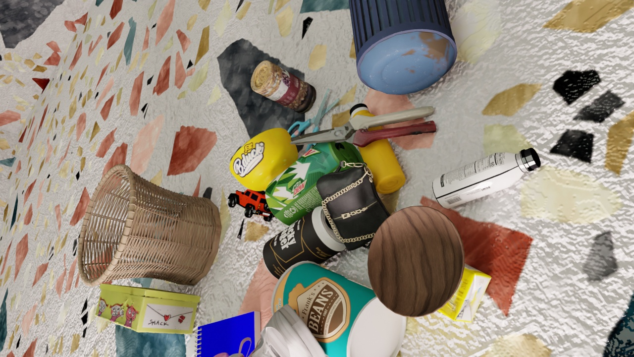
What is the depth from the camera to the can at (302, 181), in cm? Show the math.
Edges: (273, 214), (352, 145)
True span across the line of sight: about 15.9 cm
Apparent span = sqrt((352 - 273)^2 + (214 - 145)^2) = 105 px
Focal length: about 450 px
Distance from the camera = focal length * true span / apparent span = 450 * 15.9 / 105 = 68.1 cm
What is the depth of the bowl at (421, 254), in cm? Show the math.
Edges: (416, 205), (416, 317)
True span across the line of sight: about 12.2 cm
Apparent span = 317 - 205 = 112 px
Distance from the camera = focal length * true span / apparent span = 450 * 12.2 / 112 = 49.0 cm
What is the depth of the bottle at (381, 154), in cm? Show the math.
Edges: (356, 104), (394, 192)
True span across the line of sight: about 13.5 cm
Apparent span = sqrt((394 - 356)^2 + (192 - 104)^2) = 96 px
Distance from the camera = focal length * true span / apparent span = 450 * 13.5 / 96 = 63.3 cm
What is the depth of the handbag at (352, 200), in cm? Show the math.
Edges: (337, 168), (370, 242)
True span across the line of sight: about 10.8 cm
Apparent span = sqrt((370 - 337)^2 + (242 - 168)^2) = 81 px
Distance from the camera = focal length * true span / apparent span = 450 * 10.8 / 81 = 60.0 cm
